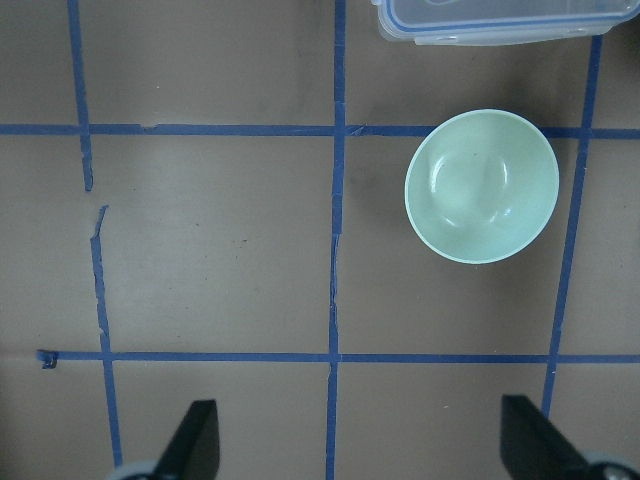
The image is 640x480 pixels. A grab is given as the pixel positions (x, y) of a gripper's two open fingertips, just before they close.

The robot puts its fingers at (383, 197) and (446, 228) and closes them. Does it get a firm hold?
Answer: No

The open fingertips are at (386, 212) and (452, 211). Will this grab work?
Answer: Yes

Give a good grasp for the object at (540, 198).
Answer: [[483, 159], [509, 104]]

